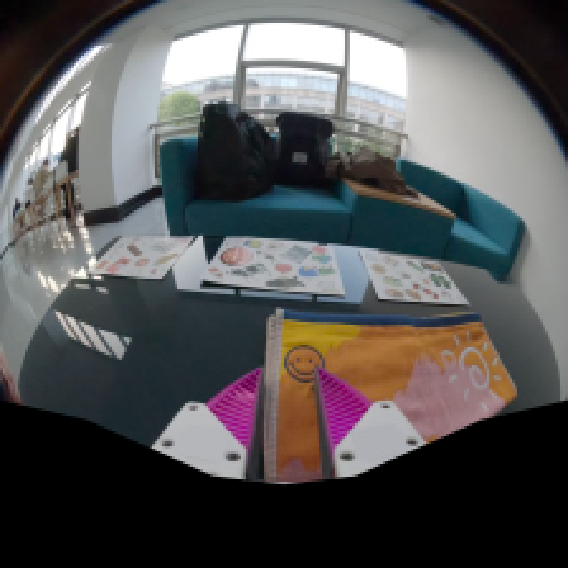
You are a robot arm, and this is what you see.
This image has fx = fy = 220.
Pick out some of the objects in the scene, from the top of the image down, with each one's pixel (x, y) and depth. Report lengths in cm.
1. black bag: [234, 150]; 63.7 cm
2. black bag: [303, 153]; 95.6 cm
3. brown jacket: [366, 166]; 71.2 cm
4. teal sofa: [333, 214]; 71.4 cm
5. white sticker sheet: [138, 257]; 35.3 cm
6. white sticker sheet: [305, 267]; 35.6 cm
7. white sticker sheet: [391, 275]; 35.9 cm
8. orange fabric pouch: [445, 374]; 18.6 cm

